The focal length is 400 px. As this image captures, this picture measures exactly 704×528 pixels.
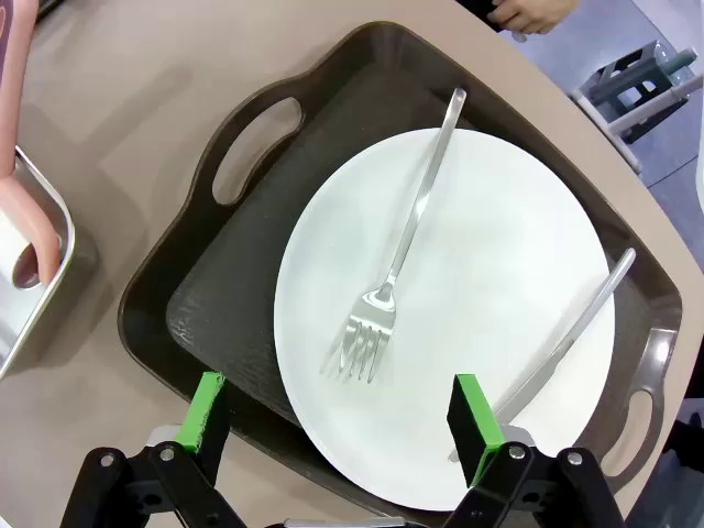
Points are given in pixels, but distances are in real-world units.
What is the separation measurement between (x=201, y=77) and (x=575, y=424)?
0.39 meters

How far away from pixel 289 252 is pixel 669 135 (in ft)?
7.58

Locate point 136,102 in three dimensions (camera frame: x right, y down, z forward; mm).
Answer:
(-156, -121, 240)

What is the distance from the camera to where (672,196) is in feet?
4.95

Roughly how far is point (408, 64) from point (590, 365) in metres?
0.28

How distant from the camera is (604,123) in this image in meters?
1.43

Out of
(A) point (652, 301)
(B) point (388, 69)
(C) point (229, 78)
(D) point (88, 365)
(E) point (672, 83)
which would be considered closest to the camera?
(D) point (88, 365)

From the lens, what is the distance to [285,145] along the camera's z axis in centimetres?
25.8

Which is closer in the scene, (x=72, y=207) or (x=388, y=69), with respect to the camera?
(x=72, y=207)

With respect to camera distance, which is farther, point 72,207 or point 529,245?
point 529,245

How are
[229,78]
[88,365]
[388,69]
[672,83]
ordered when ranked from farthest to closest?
1. [672,83]
2. [388,69]
3. [229,78]
4. [88,365]

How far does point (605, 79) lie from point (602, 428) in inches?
68.37

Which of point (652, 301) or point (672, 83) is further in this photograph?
point (672, 83)

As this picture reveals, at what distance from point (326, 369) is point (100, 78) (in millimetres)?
273

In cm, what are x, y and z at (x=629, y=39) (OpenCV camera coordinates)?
(165.2, -138.4, 166.2)

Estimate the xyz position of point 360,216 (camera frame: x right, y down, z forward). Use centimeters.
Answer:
(0.4, -3.4, 24.8)

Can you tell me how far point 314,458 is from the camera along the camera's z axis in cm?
23.5

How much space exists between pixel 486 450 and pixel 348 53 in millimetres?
273

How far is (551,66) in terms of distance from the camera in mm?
1432

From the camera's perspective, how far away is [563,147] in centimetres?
30.9

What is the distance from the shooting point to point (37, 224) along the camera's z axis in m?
0.17

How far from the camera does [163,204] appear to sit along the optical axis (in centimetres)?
23.7

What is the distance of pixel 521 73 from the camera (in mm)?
311
